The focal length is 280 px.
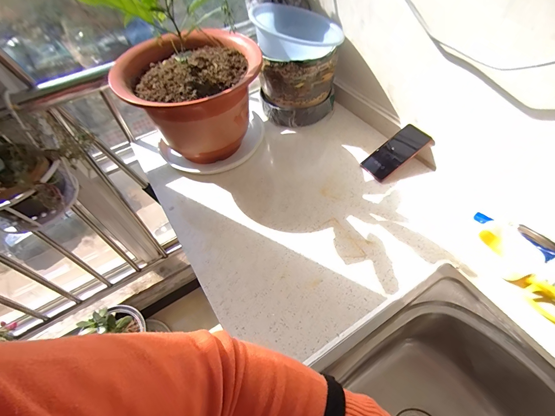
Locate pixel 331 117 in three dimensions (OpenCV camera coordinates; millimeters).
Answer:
(159, -268, 826)

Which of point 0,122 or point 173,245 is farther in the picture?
point 173,245

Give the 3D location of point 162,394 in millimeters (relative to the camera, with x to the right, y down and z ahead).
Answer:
(-85, 139, 209)

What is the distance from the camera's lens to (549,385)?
1.427 ft

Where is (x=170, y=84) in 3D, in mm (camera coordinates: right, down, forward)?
(-225, -261, 591)

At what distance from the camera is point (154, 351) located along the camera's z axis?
0.744ft

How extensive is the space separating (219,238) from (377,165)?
41.4 centimetres

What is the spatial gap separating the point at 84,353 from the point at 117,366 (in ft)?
0.079

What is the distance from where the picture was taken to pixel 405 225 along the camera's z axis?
1.964ft

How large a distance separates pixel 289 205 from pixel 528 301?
466 mm

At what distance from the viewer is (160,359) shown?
0.225 metres

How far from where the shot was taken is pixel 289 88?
2.357ft

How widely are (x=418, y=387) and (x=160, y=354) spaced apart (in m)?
0.551

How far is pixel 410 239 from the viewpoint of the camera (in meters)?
0.574

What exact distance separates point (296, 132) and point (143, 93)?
39.4 cm

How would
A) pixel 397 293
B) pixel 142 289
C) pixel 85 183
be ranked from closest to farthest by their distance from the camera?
pixel 397 293 < pixel 85 183 < pixel 142 289

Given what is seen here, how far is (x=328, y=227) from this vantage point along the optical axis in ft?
1.981

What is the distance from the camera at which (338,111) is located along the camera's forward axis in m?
0.835

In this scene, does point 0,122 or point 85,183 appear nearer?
point 0,122

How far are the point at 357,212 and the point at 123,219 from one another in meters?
0.892

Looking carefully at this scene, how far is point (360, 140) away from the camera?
30.00 inches

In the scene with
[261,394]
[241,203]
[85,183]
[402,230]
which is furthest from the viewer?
[85,183]

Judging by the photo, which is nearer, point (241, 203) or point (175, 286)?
point (241, 203)
